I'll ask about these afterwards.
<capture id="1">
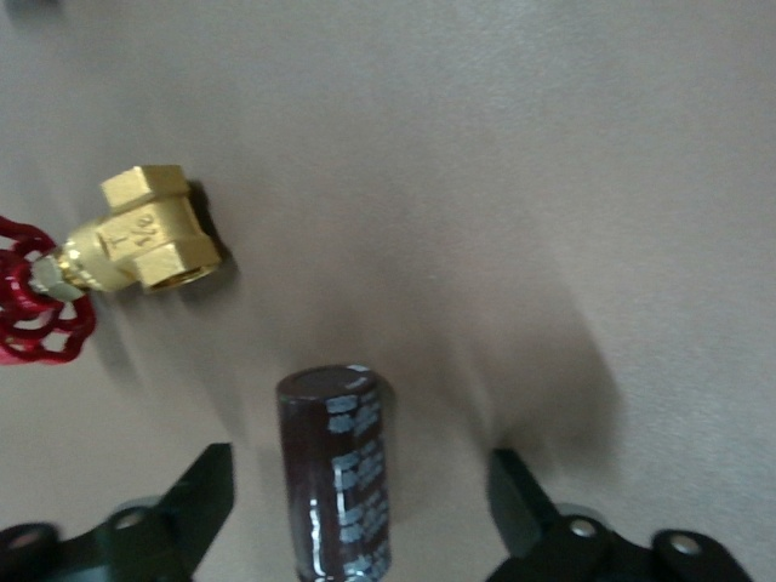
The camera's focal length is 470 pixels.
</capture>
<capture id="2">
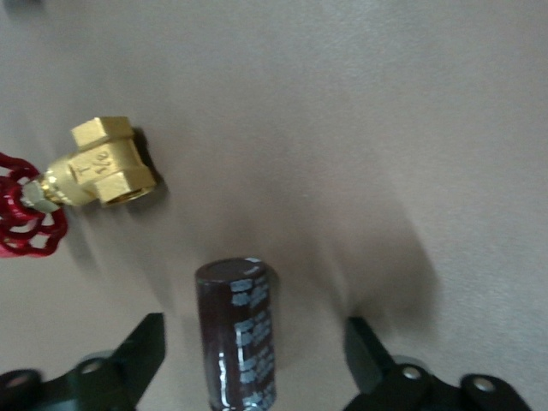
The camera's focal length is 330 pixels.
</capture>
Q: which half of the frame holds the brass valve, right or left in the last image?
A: Left.
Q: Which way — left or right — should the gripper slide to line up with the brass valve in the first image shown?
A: Left.
